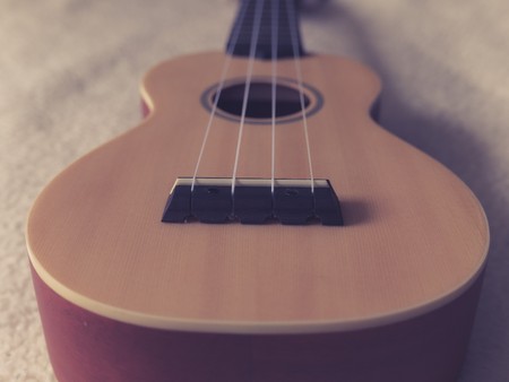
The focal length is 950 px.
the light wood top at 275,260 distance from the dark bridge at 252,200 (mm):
29
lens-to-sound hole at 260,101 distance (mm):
472
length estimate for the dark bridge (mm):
64
